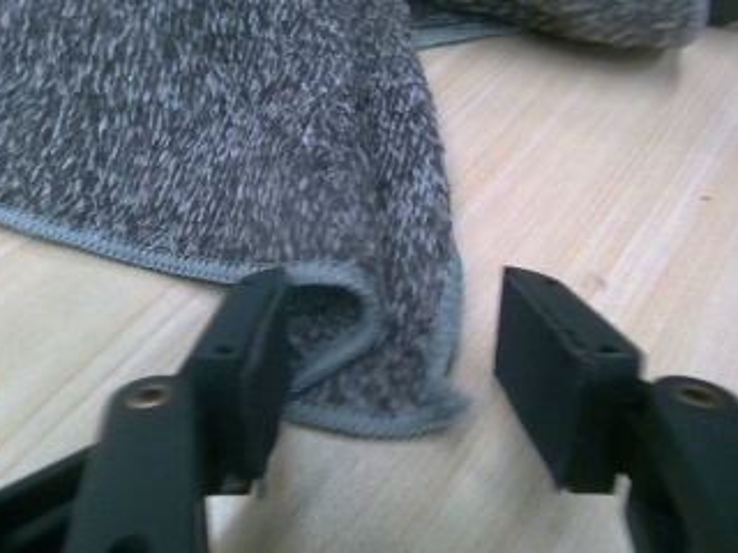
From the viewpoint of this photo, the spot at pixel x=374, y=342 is nine centimetres away.
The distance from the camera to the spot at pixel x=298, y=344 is nine centimetres.
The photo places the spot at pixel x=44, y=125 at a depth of twelve centimetres.
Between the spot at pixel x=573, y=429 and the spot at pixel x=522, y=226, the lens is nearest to the spot at pixel x=573, y=429.
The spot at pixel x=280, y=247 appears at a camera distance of ten centimetres.
